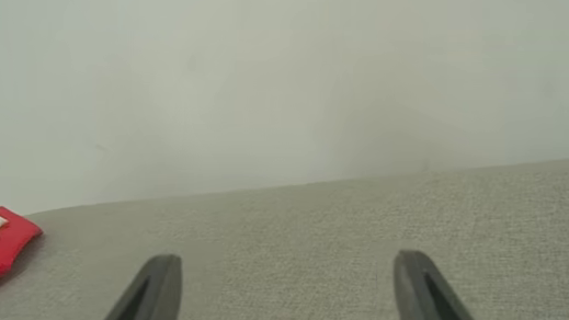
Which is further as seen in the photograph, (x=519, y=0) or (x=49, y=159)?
(x=49, y=159)

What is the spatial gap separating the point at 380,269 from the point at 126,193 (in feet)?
1.644

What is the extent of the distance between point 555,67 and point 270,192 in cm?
25.8

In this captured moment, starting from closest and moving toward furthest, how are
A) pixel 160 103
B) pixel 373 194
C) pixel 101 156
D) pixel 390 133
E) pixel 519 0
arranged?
pixel 373 194, pixel 519 0, pixel 390 133, pixel 160 103, pixel 101 156

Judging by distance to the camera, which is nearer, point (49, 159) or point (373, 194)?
point (373, 194)

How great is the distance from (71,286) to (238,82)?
0.932ft

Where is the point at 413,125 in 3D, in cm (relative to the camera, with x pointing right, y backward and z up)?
(12.3, -51.2, 3.2)

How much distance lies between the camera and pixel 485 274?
23.9 cm

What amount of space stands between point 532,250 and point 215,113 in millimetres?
408

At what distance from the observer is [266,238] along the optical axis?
0.335 metres

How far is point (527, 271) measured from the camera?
0.233 m

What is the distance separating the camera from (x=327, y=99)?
536 millimetres

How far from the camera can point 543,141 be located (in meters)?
0.471

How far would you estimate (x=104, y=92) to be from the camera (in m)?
0.641

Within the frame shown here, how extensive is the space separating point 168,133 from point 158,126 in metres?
0.014

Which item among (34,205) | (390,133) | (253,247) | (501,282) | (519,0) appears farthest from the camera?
(34,205)

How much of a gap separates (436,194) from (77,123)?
1.634 feet

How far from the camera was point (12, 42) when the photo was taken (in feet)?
2.182

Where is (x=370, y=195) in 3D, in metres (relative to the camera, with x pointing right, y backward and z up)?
(0.057, -0.357, -0.024)

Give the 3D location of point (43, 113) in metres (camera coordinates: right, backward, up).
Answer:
(-0.303, -0.694, 0.057)

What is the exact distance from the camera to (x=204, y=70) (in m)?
0.577

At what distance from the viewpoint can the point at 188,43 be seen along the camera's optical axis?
571 mm
